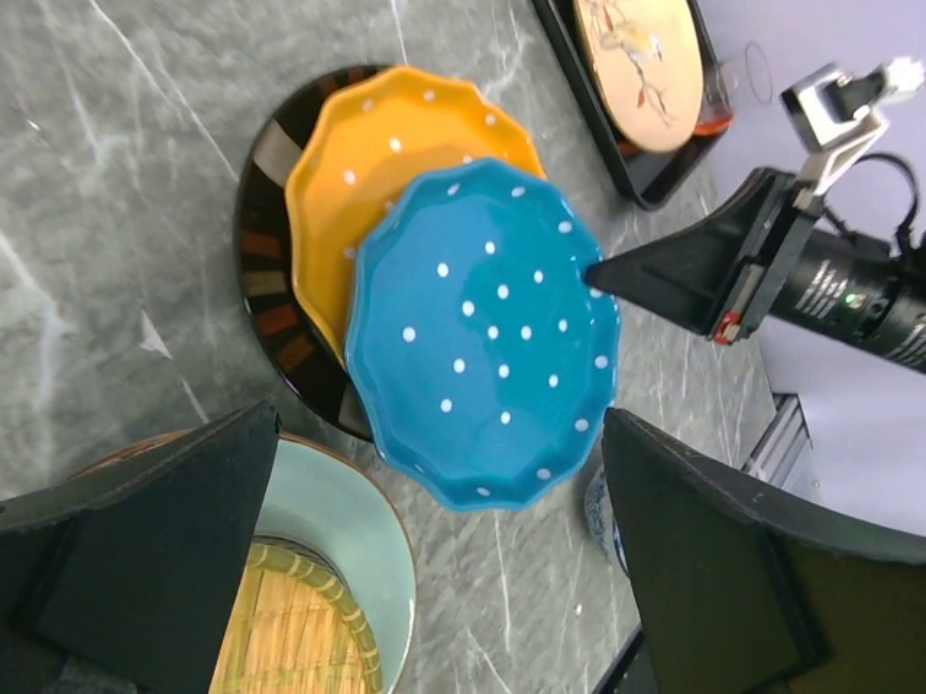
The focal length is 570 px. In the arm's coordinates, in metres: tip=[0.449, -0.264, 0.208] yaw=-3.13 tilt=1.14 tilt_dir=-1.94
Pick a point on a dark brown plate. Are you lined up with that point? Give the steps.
Dark brown plate: pixel (294, 346)
Where the gripper would land, going straight down: (222, 416)
Offset right in the image: about 0.022 m
Offset up in the image: about 0.037 m
Image right, in the arm's axes = (cos(yaw), sin(yaw)) = (cos(-3.13), sin(-3.13)) = (-1.000, -0.012)
Image up, in the arm's axes = (-sin(yaw), cos(yaw)) = (0.012, -1.000)
Move = offset right * image right + offset up * image up = 0.022 * (-1.000, -0.012) + 0.037 * (0.012, -1.000) = (-0.022, -0.037) m
New position = tip + move = (0.449, -0.264) + (-0.022, -0.037) = (0.427, -0.301) m
Distance to move = sqrt((-0.022)^2 + (-0.037)^2) = 0.043 m
Lined up (within 0.02 m)? 0.043 >= 0.02, so no
